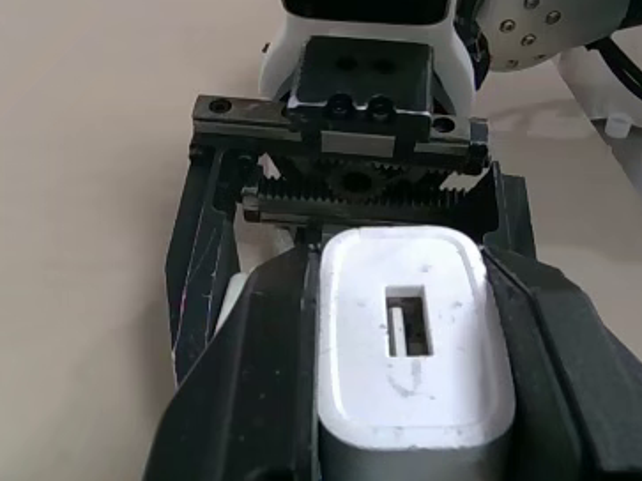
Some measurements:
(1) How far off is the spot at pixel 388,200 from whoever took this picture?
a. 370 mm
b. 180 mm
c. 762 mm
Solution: b
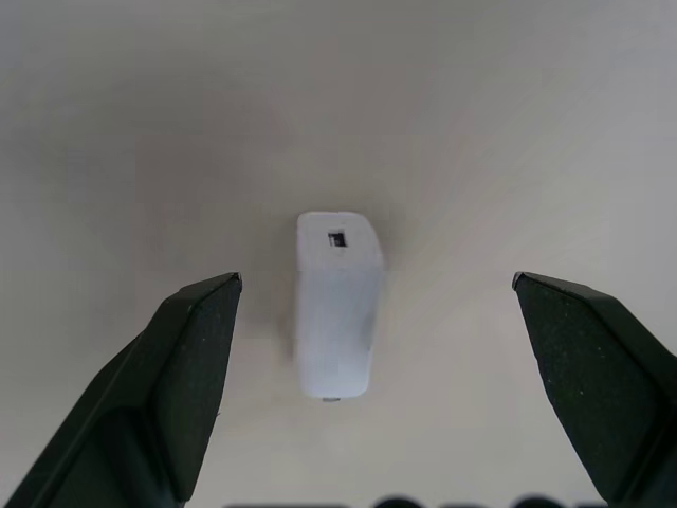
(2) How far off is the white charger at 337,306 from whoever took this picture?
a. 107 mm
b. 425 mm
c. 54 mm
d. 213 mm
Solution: a
